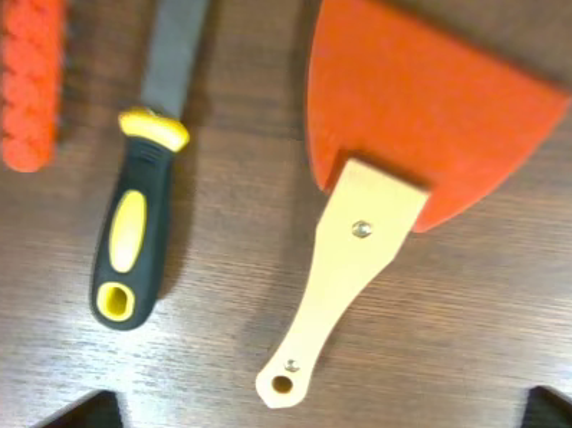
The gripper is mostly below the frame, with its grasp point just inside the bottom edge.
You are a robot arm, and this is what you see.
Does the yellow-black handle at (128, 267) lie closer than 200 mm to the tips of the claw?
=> Yes.
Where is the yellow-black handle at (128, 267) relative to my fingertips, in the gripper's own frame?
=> 83 mm to the left, 21 mm down and 100 mm forward.
